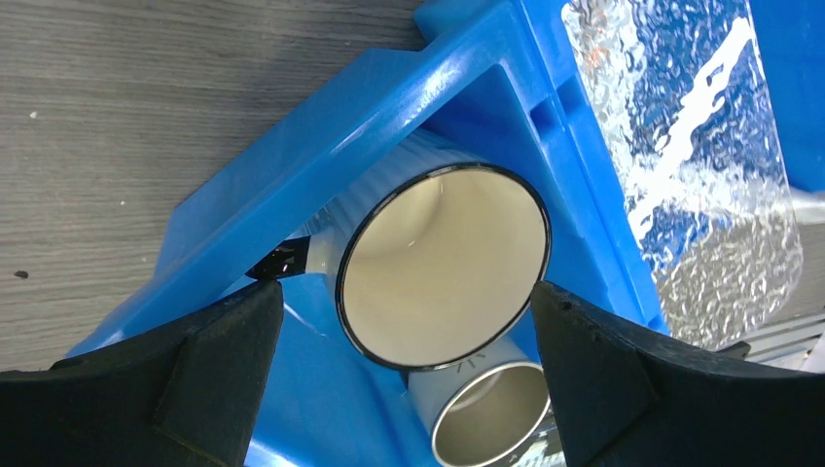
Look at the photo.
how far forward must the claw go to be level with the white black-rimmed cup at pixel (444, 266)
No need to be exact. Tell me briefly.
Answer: 4cm forward.
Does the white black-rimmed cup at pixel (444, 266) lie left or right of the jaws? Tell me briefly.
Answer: Hmm, right.
